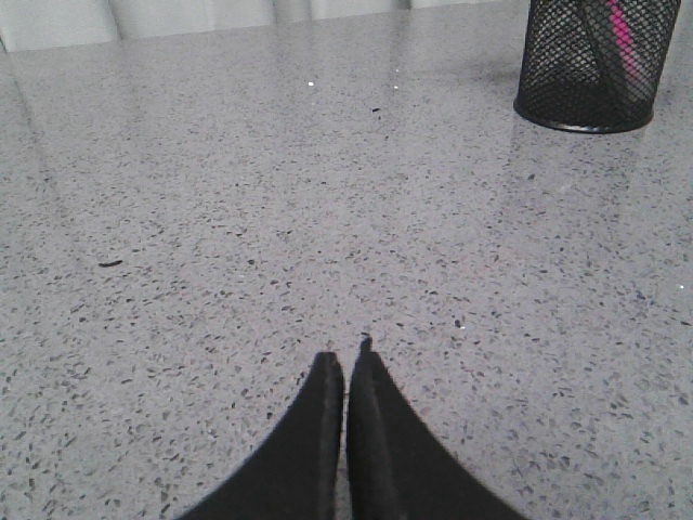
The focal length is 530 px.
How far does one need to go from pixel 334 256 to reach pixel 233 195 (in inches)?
3.05

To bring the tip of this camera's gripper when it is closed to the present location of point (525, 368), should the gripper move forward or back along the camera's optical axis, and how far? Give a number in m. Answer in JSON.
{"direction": "forward", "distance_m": 0.055}

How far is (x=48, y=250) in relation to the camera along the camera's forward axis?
243 mm

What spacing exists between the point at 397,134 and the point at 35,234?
20.0 cm

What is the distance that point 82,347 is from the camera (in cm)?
19.1

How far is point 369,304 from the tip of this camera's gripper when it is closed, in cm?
8.5

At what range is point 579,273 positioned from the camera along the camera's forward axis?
0.682 feet

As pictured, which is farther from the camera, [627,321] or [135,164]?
[135,164]

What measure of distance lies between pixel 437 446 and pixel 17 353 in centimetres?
17.2

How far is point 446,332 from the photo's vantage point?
18.6 centimetres

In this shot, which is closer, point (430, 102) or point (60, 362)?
point (60, 362)

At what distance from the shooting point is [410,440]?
0.079 meters

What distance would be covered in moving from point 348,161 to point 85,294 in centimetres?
14.9

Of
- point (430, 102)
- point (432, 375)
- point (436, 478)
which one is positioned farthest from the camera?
point (430, 102)

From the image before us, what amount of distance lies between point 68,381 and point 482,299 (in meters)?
0.146

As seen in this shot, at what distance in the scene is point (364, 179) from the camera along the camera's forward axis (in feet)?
0.919

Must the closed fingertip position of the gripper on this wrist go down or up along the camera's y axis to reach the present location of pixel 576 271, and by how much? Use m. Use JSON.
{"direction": "up", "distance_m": 0.020}

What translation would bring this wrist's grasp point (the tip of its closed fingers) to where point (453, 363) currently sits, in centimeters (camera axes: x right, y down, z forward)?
(3.5, 0.8, 5.8)

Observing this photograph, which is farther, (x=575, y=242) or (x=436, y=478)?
(x=575, y=242)

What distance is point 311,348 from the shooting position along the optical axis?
18.4cm

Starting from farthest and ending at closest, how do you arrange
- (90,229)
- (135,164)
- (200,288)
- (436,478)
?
(135,164), (90,229), (200,288), (436,478)

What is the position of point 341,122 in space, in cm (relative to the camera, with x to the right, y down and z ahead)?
(-0.4, -7.5, 34.4)

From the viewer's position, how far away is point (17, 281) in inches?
8.87

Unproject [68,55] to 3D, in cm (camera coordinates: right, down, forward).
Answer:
(-26.1, -17.1, 50.5)

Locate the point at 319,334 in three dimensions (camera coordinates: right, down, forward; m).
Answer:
(-0.010, 0.034, 0.189)

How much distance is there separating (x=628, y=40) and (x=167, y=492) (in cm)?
28.8

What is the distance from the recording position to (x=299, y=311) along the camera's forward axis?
200 mm
